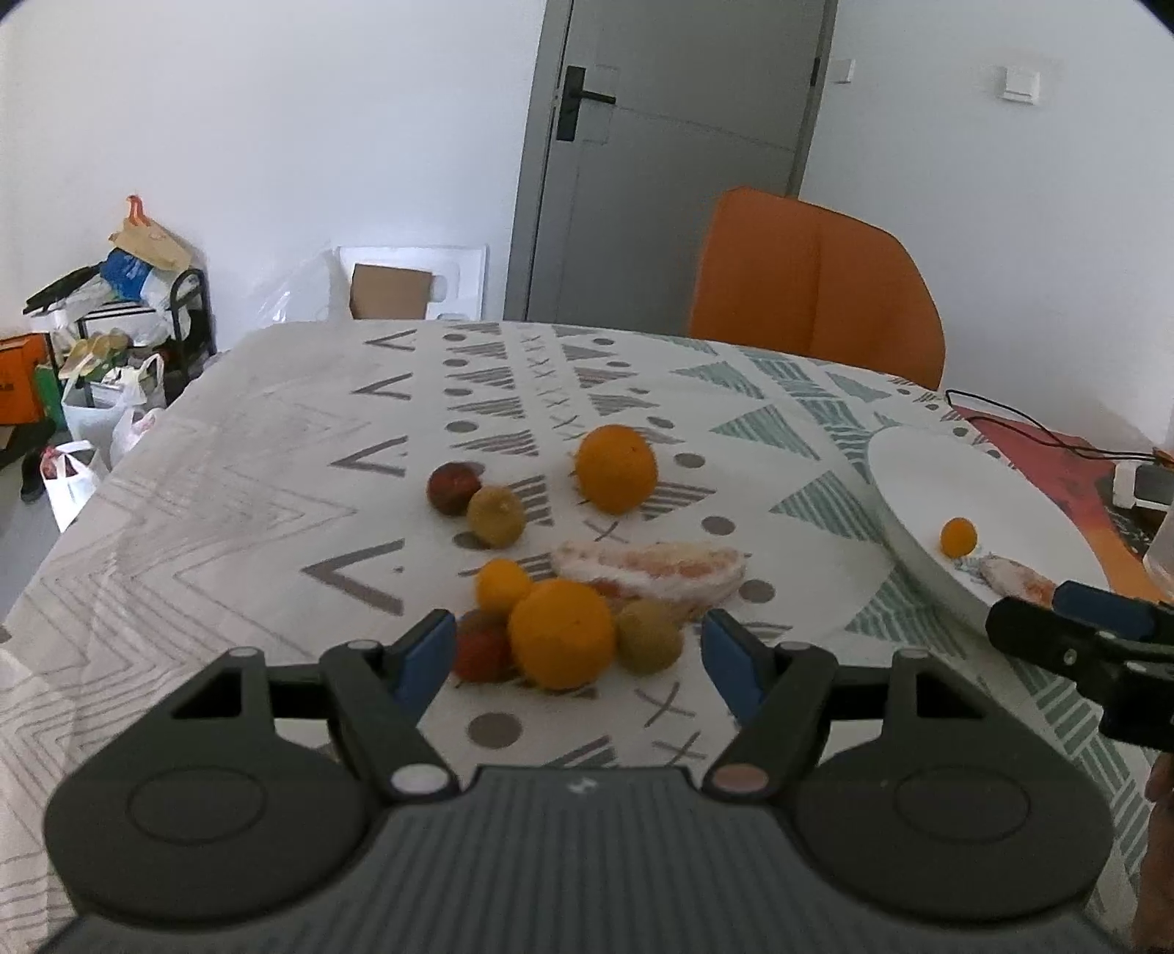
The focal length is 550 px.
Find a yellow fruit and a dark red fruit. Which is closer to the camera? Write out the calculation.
Yellow fruit: at (560, 630), depth ~ 17.9 cm
Dark red fruit: at (454, 485), depth ~ 24.8 cm
Compare the depths: 17.9 < 24.8
Answer: yellow fruit
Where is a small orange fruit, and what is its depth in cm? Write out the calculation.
Position in the image: (503, 581)
Opposite edges: (479, 608), (518, 565)
Span in the image = sqrt((518 - 479)**2 + (608 - 565)**2) = 58 px
Real span ~ 2.2 cm
Distance = focal length * real span / span in the image = 550 * 2.2 / 58 = 20.9 cm
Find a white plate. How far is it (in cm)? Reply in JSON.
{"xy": [927, 478], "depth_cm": 32.7}
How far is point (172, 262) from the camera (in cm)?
118.6
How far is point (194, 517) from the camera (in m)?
0.219
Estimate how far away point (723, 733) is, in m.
0.184
